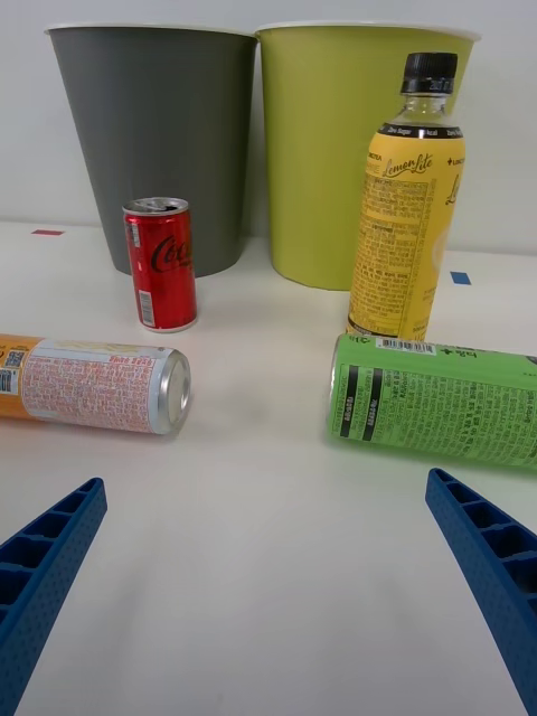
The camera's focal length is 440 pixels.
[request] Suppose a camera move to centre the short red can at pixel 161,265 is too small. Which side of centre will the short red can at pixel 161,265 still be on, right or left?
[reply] left
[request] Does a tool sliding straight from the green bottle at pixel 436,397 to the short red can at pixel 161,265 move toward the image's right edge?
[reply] no
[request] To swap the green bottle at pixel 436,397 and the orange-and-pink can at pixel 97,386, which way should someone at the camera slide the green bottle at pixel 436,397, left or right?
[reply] left
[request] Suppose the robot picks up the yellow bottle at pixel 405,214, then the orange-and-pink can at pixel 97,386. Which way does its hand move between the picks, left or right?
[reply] left
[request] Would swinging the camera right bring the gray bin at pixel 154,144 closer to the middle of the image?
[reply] no
